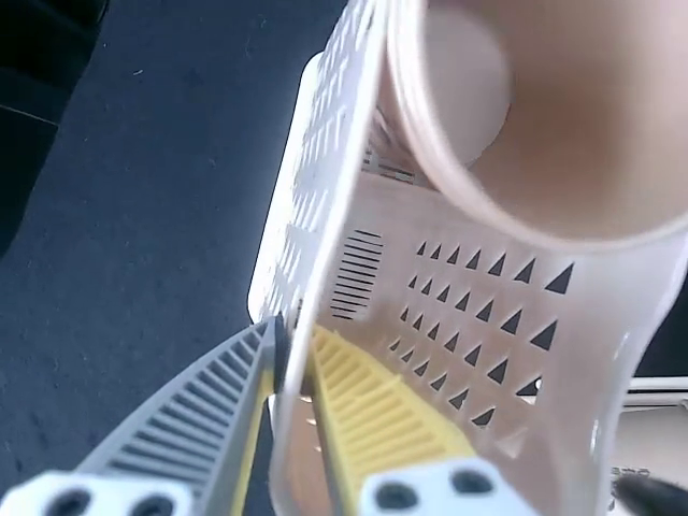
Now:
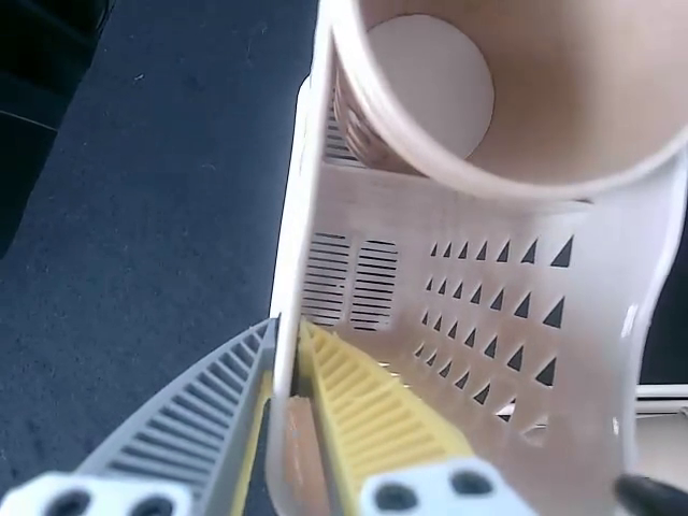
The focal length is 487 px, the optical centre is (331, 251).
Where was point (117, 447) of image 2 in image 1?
on the gripper
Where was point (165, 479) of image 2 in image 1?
on the gripper
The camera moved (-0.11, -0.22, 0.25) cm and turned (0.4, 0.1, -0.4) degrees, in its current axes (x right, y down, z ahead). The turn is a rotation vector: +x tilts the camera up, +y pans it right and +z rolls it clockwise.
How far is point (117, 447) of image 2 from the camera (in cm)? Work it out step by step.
In image 1: it moves with the camera, so can't triangulate
Depth by eye ≈ 8.2 cm
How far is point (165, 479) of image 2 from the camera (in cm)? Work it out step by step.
In image 1: it moves with the camera, so can't triangulate
Depth by eye ≈ 7.7 cm
